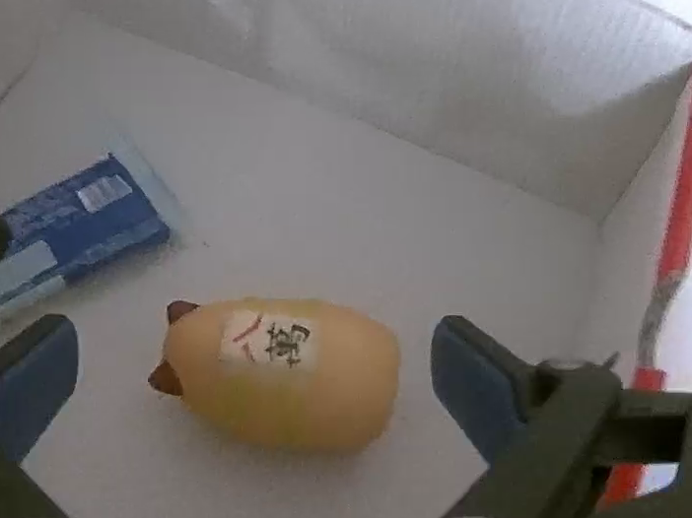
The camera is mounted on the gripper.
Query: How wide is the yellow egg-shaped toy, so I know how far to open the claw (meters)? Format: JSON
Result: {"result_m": 0.045}
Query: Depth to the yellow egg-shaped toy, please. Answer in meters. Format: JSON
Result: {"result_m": 0.197}
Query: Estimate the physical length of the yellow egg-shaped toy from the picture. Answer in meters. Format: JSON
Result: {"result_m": 0.069}
